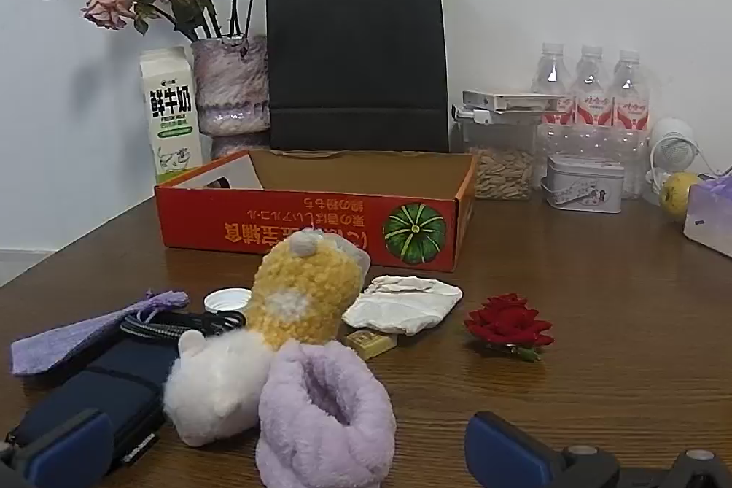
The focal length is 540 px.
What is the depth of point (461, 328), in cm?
39.0
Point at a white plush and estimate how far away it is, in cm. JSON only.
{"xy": [217, 378], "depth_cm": 26.3}
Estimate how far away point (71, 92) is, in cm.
95.0
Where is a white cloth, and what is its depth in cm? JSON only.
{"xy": [396, 303], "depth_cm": 39.8}
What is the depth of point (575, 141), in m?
0.680
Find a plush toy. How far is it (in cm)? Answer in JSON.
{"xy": [310, 276], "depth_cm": 28.3}
